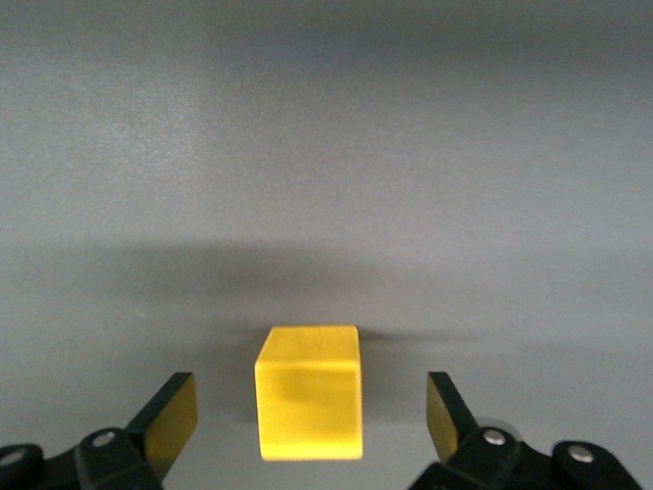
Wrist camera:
1. What's the grasp width for the block near (x=309, y=397)? In inches, please. Just the number.
1.8
2. How much does the block near (x=309, y=397) measure along its longest side? In inches, please. Just the number.
2.6
